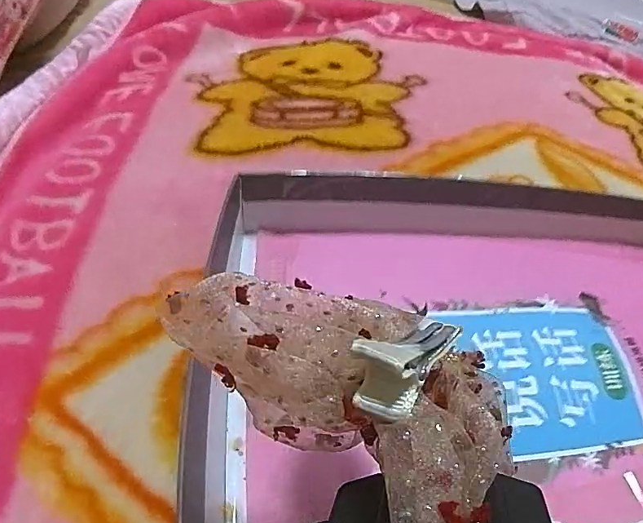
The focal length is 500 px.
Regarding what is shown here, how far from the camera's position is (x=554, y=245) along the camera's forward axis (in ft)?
0.949

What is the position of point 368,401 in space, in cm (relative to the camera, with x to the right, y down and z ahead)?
(0.8, 2.5, 8.8)

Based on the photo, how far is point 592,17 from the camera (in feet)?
2.267

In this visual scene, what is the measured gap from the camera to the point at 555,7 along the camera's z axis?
69.8 centimetres

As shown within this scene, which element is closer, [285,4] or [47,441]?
[47,441]

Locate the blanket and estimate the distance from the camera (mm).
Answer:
(31,227), 290 mm

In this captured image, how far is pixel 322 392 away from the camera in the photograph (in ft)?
0.294

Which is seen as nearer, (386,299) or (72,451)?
(72,451)

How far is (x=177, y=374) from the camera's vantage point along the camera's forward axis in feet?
0.728

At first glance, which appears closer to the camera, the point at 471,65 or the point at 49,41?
the point at 471,65

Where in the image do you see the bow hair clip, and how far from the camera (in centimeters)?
[349,374], 9.2 centimeters

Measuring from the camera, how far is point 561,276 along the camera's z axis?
0.270 meters

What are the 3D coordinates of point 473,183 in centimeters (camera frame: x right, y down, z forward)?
(8.5, -4.6, 27.4)

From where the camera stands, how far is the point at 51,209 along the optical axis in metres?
0.302

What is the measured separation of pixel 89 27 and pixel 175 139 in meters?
0.247

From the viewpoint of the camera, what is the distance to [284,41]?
0.490 meters

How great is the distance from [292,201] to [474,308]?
11.4 cm

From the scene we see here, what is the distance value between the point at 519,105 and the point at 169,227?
32.7 centimetres

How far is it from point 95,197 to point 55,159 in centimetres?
6.9

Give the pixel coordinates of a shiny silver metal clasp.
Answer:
(406, 365)
